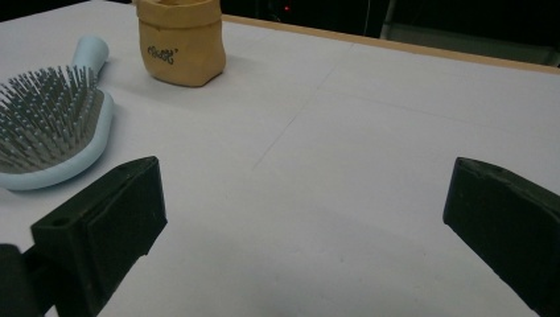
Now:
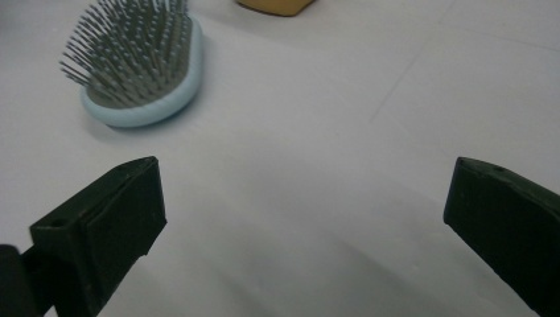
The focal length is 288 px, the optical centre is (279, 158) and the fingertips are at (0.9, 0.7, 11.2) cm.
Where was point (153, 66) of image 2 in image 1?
[57, 134]
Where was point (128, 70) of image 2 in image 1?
[32, 139]
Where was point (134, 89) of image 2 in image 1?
[36, 155]
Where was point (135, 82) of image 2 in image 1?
[38, 149]
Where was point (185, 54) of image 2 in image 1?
[93, 123]
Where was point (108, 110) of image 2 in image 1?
[9, 175]
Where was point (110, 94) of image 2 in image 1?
[11, 161]
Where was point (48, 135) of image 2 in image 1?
out of view
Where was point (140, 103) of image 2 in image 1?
[42, 167]
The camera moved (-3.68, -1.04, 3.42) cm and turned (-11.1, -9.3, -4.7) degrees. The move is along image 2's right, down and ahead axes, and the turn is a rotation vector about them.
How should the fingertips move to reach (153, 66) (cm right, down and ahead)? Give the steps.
Same point in image 1: (57, 134)
Lens distortion: small
Without the rotation = (57, 134) rotated by (11.1, 9.3, 4.7) degrees = (122, 66)
Disparity in x = 122 − 153 = -31 px
Pixels from centre = 122 − 279 = -157 px
Depth = (focal length × move right − pixels from centre × move ahead) / disparity = (288 × (-3.68) − (-157) × 3.42) / (-31) = (-1059.84 − (-536.94)) / (-31) = -522.9 / (-31) = 16.9 cm
Right of the camera = (x − centre x) × depth / focal length = (153 − 279) × 16.9 / 288 = -7.4 cm
Down from the camera = (y − centre y) × depth / focal length = (66 − 158) × 16.9 / 288 = -5.4 cm
Offset = (right, down, depth) − fingertips = (-7.4, -5.4, 16.9) − (0.9, 0.7, 11.2) = (-8.3, -6.1, 5.7) cm
Is that point where the fingertips would close? no
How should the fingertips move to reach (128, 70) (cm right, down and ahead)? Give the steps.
Same point in image 1: (32, 139)
Lens distortion: small
Without the rotation = (32, 139) rotated by (11.1, 9.3, 4.7) degrees = (101, 70)
Disparity in x = 101 − 128 = -27 px
Pixels from centre = 101 − 279 = -178 px
Depth = (focal length × move right − pixels from centre × move ahead) / disparity = (288 × (-3.68) − (-178) × 3.42) / (-27) = (-1059.84 − (-608.76)) / (-27) = -451.08 / (-27) = 16.7 cm
Right of the camera = (x − centre x) × depth / focal length = (128 − 279) × 16.7 / 288 = -8.8 cm
Down from the camera = (y − centre y) × depth / focal length = (70 − 158) × 16.7 / 288 = -5.1 cm
Offset = (right, down, depth) − fingertips = (-8.8, -5.1, 16.7) − (0.9, 0.7, 11.2) = (-9.7, -5.8, 5.5) cm
Is that point where the fingertips would close? no
